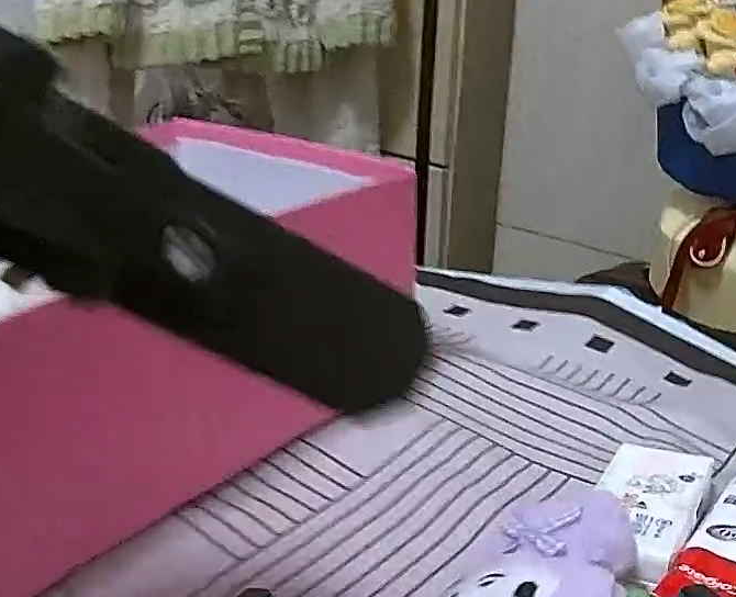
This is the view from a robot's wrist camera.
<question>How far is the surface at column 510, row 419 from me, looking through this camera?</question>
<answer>41.1 cm</answer>
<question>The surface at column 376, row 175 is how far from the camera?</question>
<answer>41.4 cm</answer>
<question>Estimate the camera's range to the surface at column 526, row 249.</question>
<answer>119.6 cm</answer>
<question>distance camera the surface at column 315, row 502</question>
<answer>34.8 cm</answer>
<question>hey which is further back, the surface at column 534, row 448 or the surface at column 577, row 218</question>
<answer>the surface at column 577, row 218</answer>
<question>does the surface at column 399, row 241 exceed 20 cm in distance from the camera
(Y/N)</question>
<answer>Y</answer>
